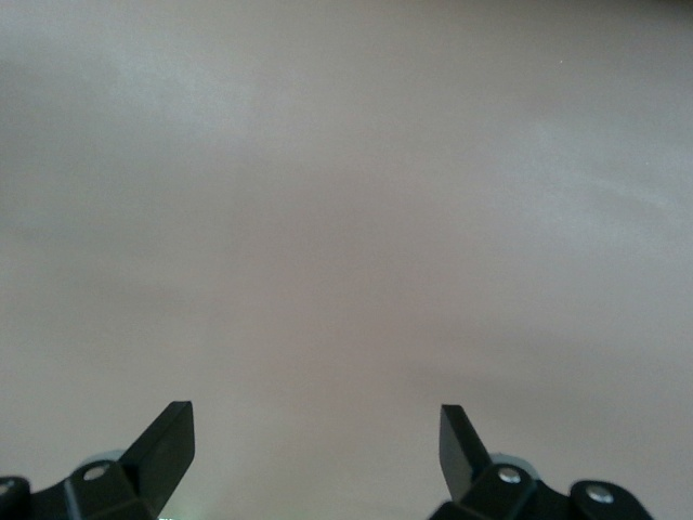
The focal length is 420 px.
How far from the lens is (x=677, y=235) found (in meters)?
0.535

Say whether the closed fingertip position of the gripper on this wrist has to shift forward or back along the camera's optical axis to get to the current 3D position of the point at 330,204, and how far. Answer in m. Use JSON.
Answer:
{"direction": "forward", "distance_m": 0.378}

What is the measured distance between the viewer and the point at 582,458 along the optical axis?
1.894 feet

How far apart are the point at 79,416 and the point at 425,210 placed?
0.561 metres

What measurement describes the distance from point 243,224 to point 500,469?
48.6 centimetres

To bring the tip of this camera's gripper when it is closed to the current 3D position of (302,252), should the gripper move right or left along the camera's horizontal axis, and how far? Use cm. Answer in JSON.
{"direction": "left", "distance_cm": 5.0}

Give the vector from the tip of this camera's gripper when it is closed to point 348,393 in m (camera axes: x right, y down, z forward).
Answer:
(0.009, 0.121, 0.411)

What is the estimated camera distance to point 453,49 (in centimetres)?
51.2

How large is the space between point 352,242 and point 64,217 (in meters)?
0.385

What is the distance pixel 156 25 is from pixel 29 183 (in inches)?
10.46

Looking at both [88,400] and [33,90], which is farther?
[88,400]

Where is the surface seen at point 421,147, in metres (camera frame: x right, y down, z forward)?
(0.092, -0.144, 0.529)

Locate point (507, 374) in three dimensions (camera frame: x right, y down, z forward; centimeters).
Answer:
(21.4, 15.3, 56.5)

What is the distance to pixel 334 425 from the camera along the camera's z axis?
581mm

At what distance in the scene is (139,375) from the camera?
579 mm

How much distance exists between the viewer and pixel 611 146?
20.58 inches

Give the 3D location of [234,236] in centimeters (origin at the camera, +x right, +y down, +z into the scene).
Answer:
(-15.1, -3.3, 55.0)

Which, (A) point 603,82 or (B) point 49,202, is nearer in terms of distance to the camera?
(A) point 603,82

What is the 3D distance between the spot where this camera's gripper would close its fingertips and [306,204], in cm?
40.4

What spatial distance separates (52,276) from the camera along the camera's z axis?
1.849 ft

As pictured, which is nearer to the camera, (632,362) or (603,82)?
(603,82)

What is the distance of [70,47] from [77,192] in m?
0.181

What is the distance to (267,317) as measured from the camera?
22.17 inches

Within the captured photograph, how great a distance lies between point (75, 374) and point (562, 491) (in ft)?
2.313

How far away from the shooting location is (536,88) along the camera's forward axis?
0.516 meters
